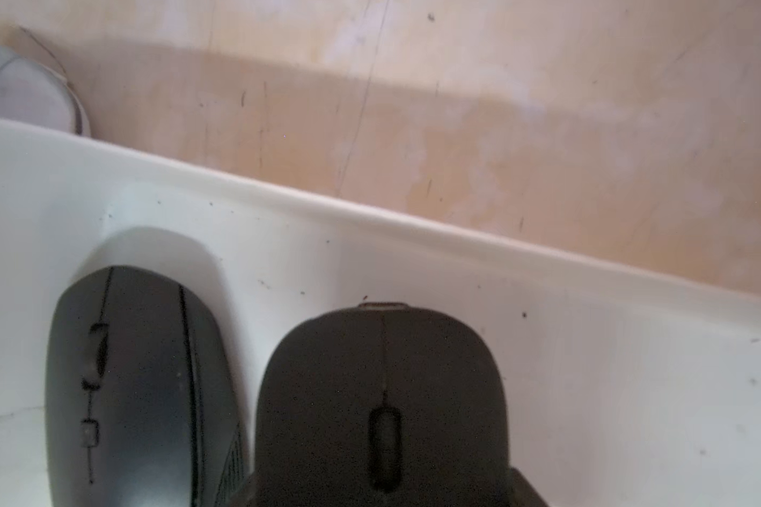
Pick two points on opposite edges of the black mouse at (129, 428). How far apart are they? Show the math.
True size ≈ 5.4 cm
Edge pixels: (46, 434), (238, 421)
Size in the image = √((238 − 46)² + (434 − 421)²) = 192 px
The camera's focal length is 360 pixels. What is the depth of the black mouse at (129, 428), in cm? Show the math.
Depth = focal length × true size / size in the image = 360 × 5.4 / 192 = 10.1 cm
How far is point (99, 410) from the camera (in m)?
0.100
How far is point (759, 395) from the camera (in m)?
0.091
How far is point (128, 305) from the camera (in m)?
0.102
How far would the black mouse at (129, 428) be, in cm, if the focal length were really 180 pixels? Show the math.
Depth = focal length × true size / size in the image = 180 × 5.4 / 192 = 5.1 cm
